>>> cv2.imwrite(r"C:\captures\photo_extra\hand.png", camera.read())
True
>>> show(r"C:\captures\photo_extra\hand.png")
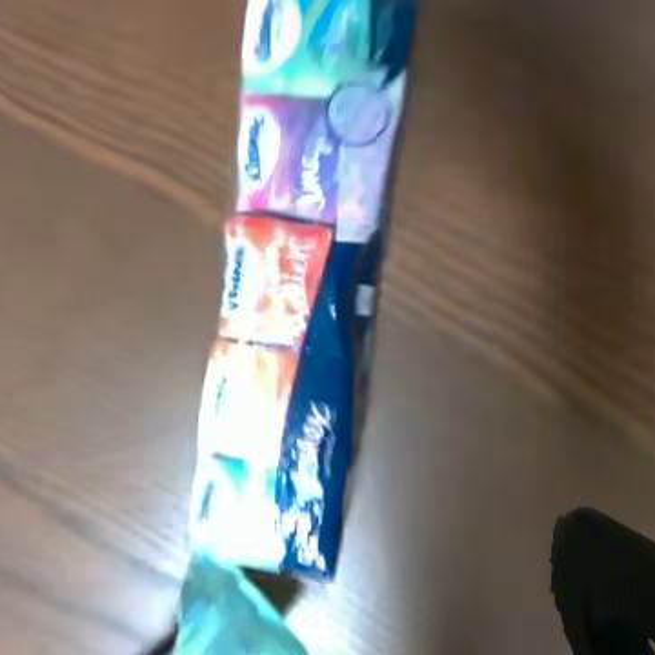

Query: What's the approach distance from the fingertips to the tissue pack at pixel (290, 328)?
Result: About 6.3 in
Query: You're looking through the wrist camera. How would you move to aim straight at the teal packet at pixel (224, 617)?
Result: 0.8 in to the left, then 7.7 in down
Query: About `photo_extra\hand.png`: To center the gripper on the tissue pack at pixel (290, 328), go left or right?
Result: Right
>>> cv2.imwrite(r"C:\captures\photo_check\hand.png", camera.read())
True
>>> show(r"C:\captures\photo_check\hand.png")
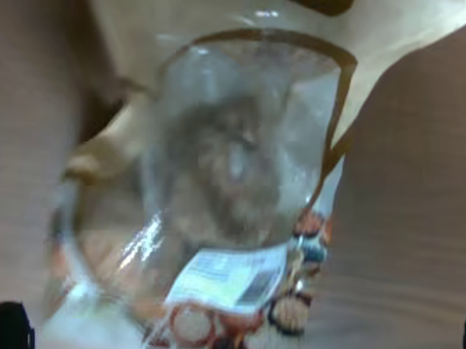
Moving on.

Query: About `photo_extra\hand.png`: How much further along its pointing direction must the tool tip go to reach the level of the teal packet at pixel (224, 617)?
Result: About 5.4 in
